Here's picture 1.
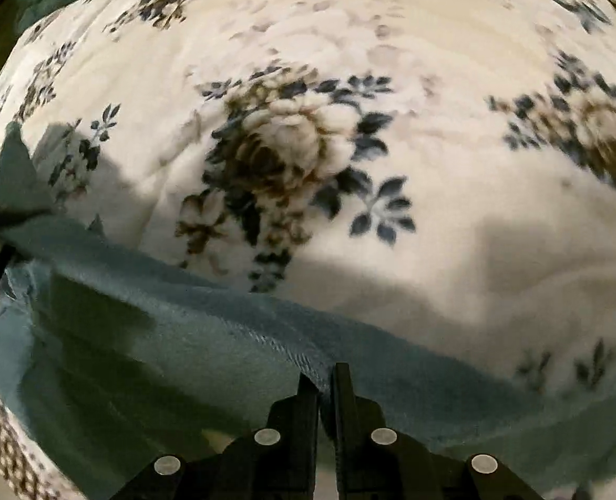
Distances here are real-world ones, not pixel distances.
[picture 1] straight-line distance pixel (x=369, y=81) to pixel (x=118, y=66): 337 millimeters.
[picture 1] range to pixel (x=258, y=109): 258 millimeters.
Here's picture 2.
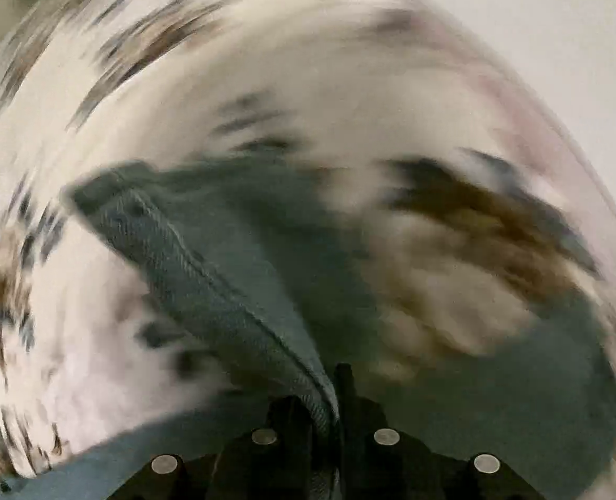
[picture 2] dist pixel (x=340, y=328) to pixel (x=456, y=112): 175 millimeters.
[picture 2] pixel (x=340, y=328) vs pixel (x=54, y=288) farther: Pixel (x=54, y=288).
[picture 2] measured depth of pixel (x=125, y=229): 133 millimeters.
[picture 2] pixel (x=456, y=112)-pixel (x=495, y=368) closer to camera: Pixel (x=495, y=368).
